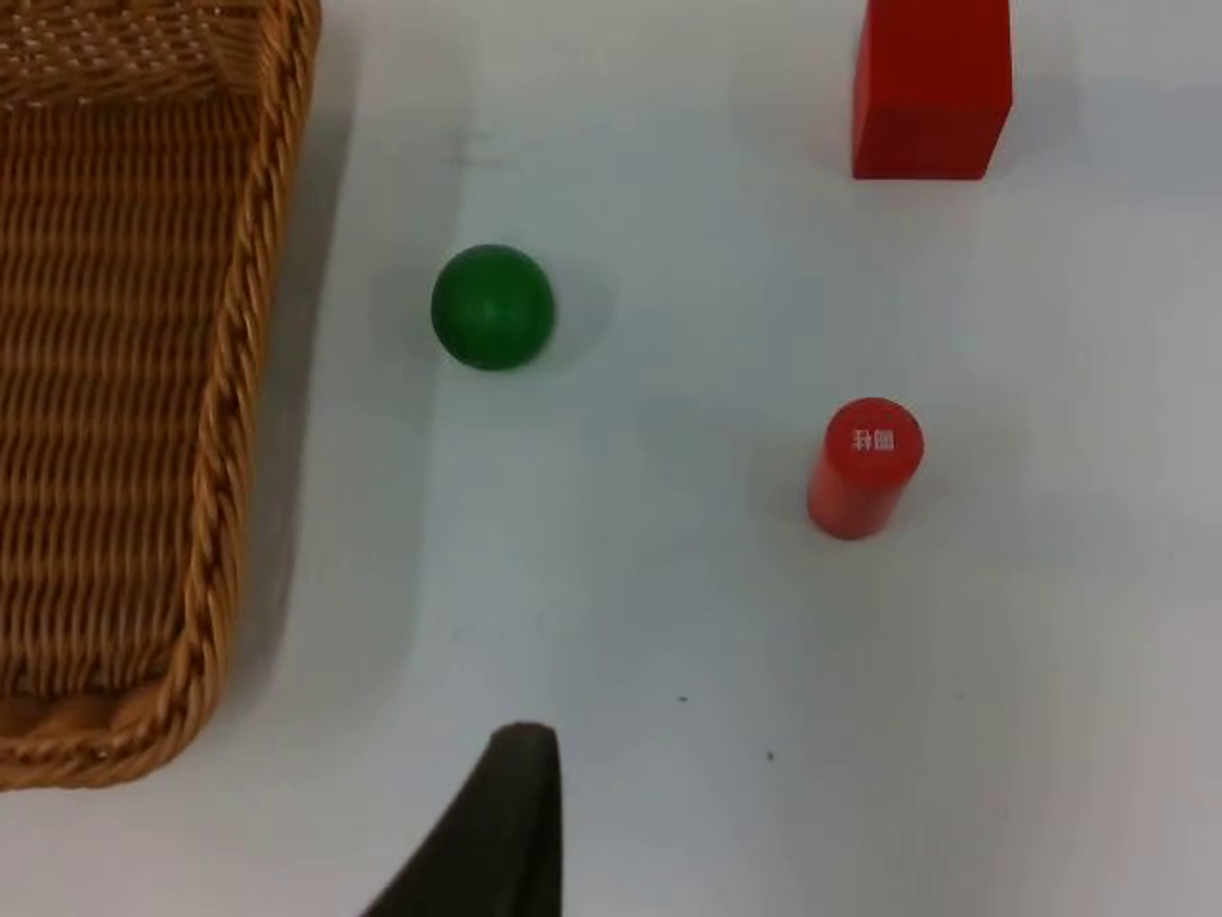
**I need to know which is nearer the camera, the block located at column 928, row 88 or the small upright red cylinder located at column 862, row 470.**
the small upright red cylinder

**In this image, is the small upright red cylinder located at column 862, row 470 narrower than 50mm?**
yes

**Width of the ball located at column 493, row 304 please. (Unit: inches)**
1.7in

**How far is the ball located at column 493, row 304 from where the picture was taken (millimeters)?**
396mm

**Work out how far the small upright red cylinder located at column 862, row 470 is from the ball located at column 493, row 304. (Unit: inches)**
5.5in

